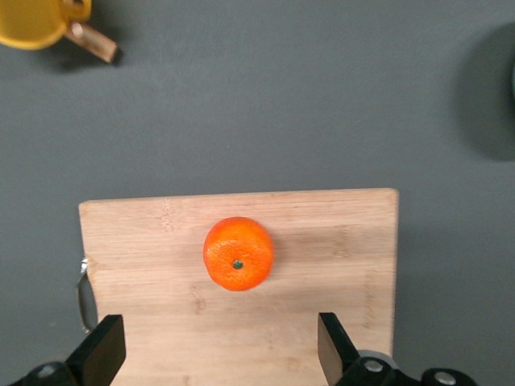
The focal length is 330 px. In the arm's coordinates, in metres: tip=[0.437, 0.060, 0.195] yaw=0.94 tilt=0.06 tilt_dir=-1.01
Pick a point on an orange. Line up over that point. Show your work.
Orange: pixel (237, 249)
Where the gripper would land: (235, 256)
Gap right in the picture: about 0.002 m
Gap up in the picture: about 0.008 m
Picture right, in the arm's axes = (cos(yaw), sin(yaw)) = (cos(0.94), sin(0.94)) = (0.590, 0.808)
Picture up, in the arm's axes = (-sin(yaw), cos(yaw)) = (-0.808, 0.590)
Move = gap right * picture right + gap up * picture up = 0.002 * (0.590, 0.808) + 0.008 * (-0.808, 0.590) = (-0.005, 0.006) m
Goal = tip + move = (0.437, 0.060) + (-0.005, 0.006) = (0.432, 0.066) m
Distance to move = sqrt((-0.005)^2 + 0.006^2) = 0.008 m
Lined up before moving (within 0.02 m)? 0.008 < 0.02, so yes
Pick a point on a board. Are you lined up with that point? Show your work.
Board: pixel (205, 342)
Where the gripper would land: (235, 256)
Gap right in the picture: about -0.040 m
Gap up in the picture: about -0.115 m
Picture right, in the arm's axes = (cos(yaw), sin(yaw)) = (cos(0.94), sin(0.94)) = (0.590, 0.808)
Picture up, in the arm's axes = (-sin(yaw), cos(yaw)) = (-0.808, 0.590)
Move = gap right * picture right + gap up * picture up = -0.040 * (0.590, 0.808) + (-0.115) * (-0.808, 0.590) = (0.069, -0.100) m
Goal = tip + move = (0.437, 0.060) + (0.069, -0.100) = (0.506, -0.040) m
Distance to move = sqrt(0.069^2 + (-0.100)^2) = 0.121 m
Lined up (within 0.02 m)? 0.121 >= 0.02, so no
